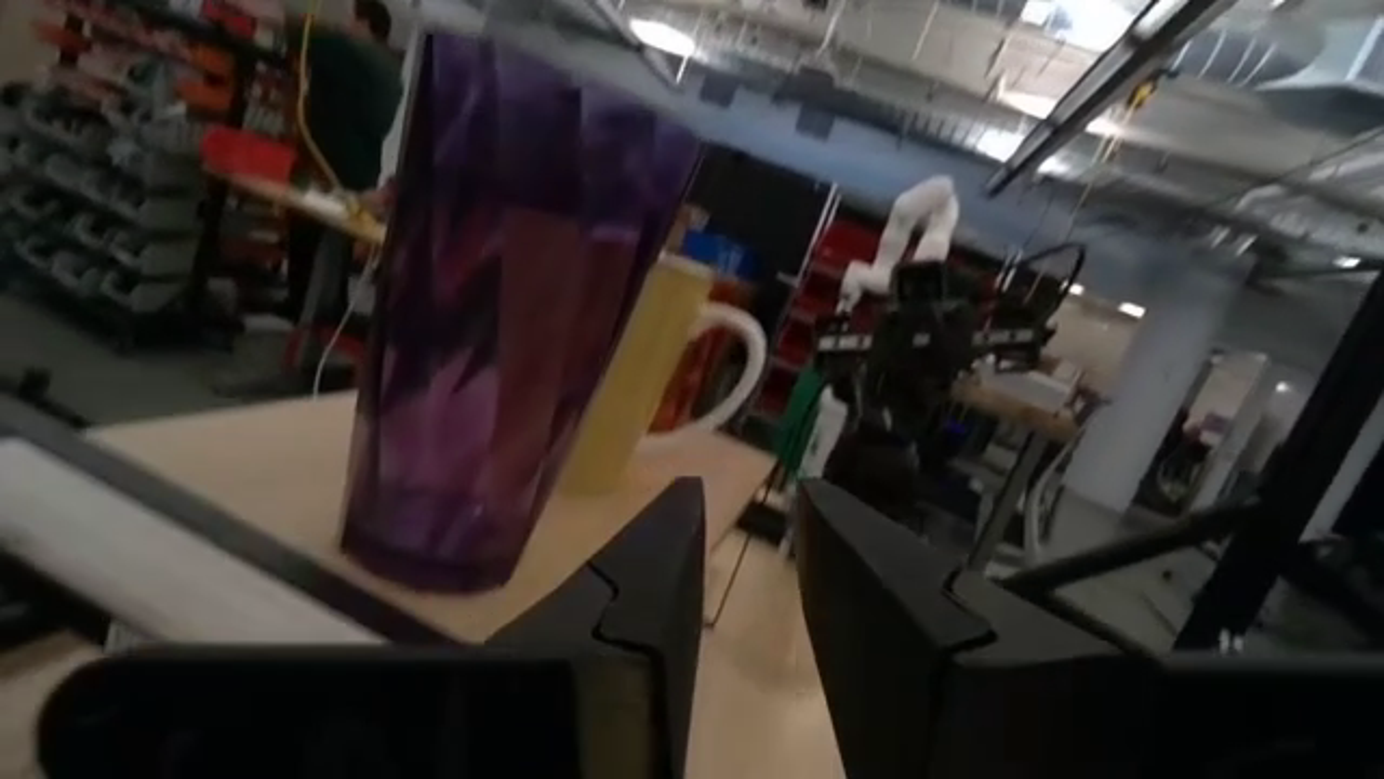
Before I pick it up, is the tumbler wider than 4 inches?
No.
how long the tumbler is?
6.2 inches.
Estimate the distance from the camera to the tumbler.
8.0 inches.
